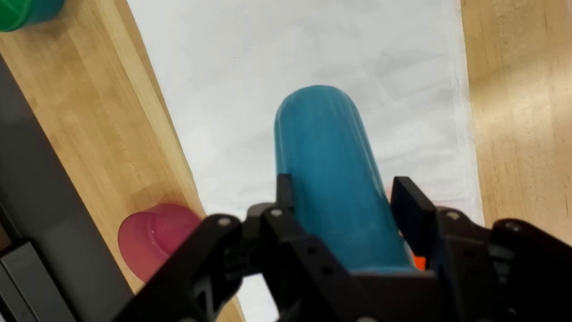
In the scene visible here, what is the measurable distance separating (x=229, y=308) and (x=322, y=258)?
443 mm

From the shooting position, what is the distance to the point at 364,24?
297 mm

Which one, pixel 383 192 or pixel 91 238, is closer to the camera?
pixel 383 192

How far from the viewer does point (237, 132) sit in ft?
1.217

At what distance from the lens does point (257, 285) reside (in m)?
0.445

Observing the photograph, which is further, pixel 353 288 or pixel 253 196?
pixel 253 196

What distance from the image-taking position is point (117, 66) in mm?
393

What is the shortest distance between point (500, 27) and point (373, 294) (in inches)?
11.18

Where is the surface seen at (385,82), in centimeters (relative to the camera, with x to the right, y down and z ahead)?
(9.3, -7.4, 30.9)

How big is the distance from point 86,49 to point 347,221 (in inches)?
15.88

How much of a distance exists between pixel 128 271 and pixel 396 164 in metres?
0.452

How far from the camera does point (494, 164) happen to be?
1.015ft

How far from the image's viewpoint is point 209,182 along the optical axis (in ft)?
1.335

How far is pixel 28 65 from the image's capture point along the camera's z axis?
436mm

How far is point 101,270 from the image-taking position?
7.245 ft

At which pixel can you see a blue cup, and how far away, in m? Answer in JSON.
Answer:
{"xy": [329, 157], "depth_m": 0.168}

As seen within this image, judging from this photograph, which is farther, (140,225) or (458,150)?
(140,225)

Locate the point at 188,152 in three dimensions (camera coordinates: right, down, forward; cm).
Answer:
(-12.0, -1.0, 40.1)
